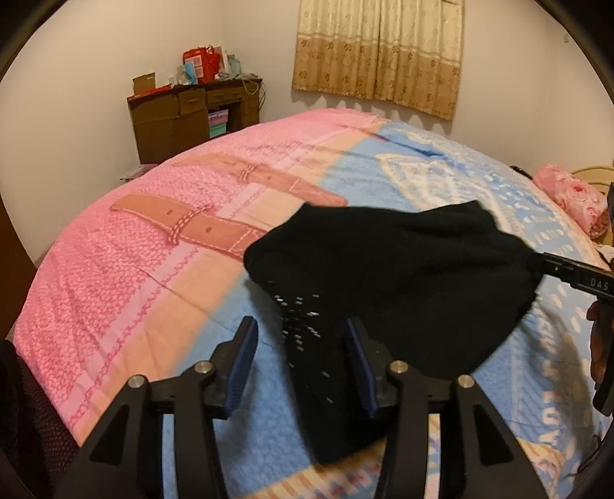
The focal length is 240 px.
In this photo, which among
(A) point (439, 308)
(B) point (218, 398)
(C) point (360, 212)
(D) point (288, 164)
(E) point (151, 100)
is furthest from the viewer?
(E) point (151, 100)

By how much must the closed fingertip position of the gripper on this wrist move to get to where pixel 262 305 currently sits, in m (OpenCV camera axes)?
(-0.027, -0.004, 0.035)

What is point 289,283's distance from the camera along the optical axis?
0.450 feet

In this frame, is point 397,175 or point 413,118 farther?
point 413,118

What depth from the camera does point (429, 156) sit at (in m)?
0.53

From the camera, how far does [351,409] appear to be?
0.10m

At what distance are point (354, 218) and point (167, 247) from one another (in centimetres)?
16.2

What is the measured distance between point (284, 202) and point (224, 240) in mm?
85

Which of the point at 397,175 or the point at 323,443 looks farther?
the point at 397,175

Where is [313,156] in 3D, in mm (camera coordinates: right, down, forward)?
(22, -171, 350)

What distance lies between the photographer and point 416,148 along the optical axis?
575mm

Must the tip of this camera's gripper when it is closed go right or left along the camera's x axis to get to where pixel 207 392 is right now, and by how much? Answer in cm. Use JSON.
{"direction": "left", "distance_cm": 3.1}

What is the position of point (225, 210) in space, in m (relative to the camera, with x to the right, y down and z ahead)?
(-0.077, -0.053, 0.230)

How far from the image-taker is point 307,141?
387mm

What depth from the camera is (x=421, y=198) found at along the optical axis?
31.9cm

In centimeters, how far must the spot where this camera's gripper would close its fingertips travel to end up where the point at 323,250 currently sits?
4.9

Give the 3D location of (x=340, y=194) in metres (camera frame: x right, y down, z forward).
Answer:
(0.052, -0.087, 0.290)

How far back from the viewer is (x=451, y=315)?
0.427 ft

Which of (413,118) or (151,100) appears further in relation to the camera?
(413,118)

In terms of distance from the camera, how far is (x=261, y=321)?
15.8 centimetres

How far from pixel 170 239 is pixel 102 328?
10.3 cm

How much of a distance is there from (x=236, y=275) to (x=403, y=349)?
131 millimetres

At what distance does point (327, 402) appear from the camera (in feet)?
0.33

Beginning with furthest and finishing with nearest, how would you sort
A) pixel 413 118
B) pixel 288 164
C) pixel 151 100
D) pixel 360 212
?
1. pixel 413 118
2. pixel 151 100
3. pixel 288 164
4. pixel 360 212

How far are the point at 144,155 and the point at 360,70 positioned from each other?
1931mm

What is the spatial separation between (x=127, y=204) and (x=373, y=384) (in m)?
0.31

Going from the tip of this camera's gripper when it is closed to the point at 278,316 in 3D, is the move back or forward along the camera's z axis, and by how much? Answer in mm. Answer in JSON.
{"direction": "forward", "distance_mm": 31}
